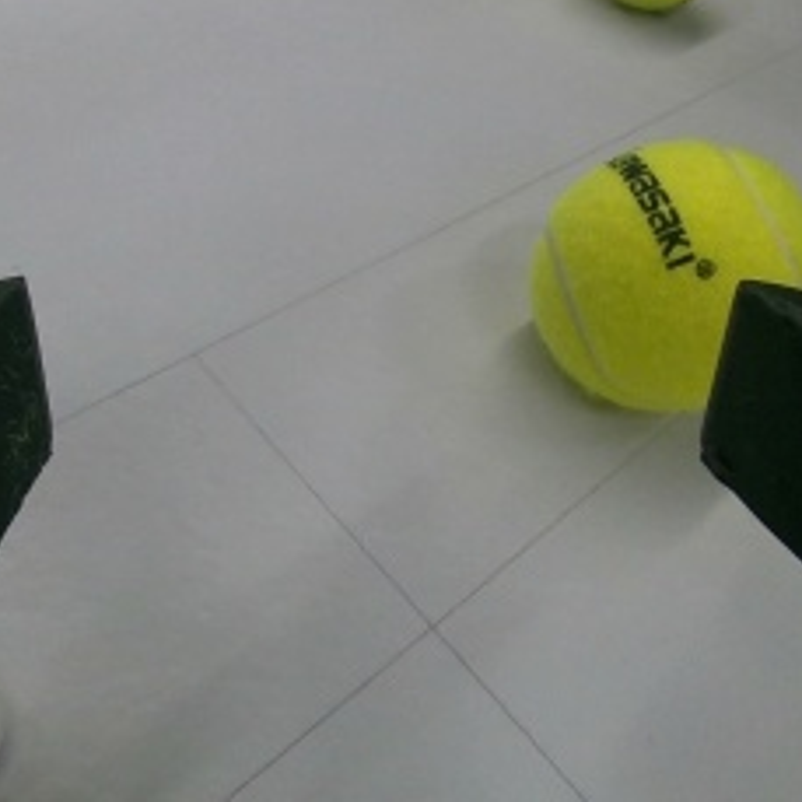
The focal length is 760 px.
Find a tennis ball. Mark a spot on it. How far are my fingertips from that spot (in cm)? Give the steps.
Where the fingertips would meet: at (362, 349), depth ≈ 10.8 cm
Tennis ball: at (681, 218), depth ≈ 16.2 cm
Forward = object depth - fingertip depth = 16.2 - 10.8 = 5.4 cm
Right of the fingertips ≈ 7.1 cm
Down from the fingertips ≈ -3.0 cm
Straight-line distance = √(forward² + right² + down²) = √(5.4² + 7.1² + (-3.0)²) = 9.4 cm
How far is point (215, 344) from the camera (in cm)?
20.2
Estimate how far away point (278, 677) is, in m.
0.151
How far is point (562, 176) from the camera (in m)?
0.268
